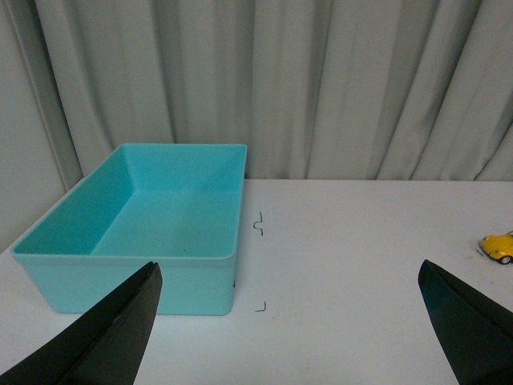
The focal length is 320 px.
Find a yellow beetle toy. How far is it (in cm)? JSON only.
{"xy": [498, 246], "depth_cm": 47.2}
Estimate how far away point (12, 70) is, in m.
0.485
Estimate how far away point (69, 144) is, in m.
0.608
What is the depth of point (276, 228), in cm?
54.7
